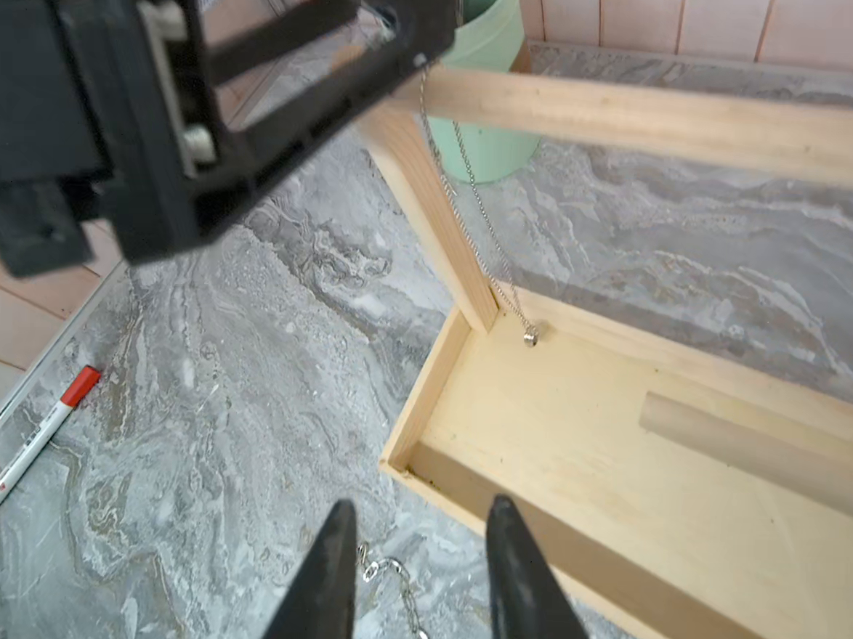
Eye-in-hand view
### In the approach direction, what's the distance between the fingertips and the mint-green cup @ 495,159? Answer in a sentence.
The mint-green cup @ 495,159 is 14.9 inches ahead.

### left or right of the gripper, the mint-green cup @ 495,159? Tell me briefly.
Looks like right.

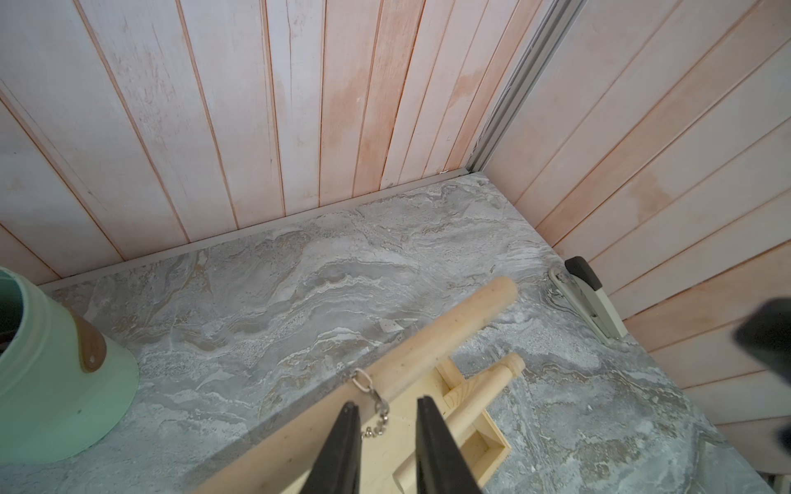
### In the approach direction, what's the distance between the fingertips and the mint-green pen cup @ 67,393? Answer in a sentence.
The mint-green pen cup @ 67,393 is 3.2 inches ahead.

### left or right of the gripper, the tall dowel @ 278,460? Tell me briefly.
Looks like left.

